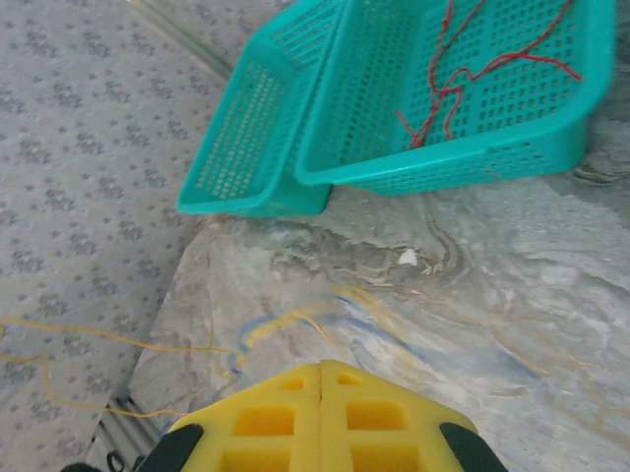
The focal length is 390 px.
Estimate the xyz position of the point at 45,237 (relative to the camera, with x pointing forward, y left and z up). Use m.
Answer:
(0.662, 0.470, -0.002)

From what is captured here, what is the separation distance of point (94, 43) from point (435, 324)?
766 mm

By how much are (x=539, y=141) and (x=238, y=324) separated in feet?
1.399

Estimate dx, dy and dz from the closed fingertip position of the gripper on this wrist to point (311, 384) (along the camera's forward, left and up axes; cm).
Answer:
(-1.5, 0.2, 0.5)

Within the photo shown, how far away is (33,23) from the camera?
2.111ft

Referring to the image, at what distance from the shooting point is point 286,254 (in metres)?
0.522

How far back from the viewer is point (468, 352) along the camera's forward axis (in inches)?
11.93

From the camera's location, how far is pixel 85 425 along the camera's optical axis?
2.328ft

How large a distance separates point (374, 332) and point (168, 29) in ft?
2.462

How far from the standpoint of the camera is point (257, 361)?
1.561 ft

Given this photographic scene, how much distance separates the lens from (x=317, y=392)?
0.075 metres

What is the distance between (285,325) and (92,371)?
48.0cm

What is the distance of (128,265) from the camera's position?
0.753 metres

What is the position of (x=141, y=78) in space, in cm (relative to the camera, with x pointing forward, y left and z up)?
(75.9, 34.9, 31.6)

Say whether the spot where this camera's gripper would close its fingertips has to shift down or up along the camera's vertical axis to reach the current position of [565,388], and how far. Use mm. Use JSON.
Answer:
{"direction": "down", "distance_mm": 65}

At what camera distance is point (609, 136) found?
0.293m

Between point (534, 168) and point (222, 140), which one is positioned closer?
point (534, 168)

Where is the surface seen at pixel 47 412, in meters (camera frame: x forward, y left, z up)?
(0.669, 0.473, -0.310)

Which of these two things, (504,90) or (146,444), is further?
(146,444)

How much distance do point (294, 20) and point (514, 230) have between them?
481mm

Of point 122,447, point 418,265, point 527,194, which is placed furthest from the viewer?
point 122,447

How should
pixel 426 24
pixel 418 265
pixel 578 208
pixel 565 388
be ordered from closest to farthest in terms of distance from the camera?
pixel 565 388 → pixel 578 208 → pixel 418 265 → pixel 426 24

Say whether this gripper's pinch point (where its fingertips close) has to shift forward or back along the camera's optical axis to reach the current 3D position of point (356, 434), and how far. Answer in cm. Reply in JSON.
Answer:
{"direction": "back", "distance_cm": 3.2}

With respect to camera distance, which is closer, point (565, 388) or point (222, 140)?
point (565, 388)

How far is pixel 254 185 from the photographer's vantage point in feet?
2.140

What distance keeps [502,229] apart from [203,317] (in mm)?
464

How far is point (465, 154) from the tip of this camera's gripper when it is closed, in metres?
0.200
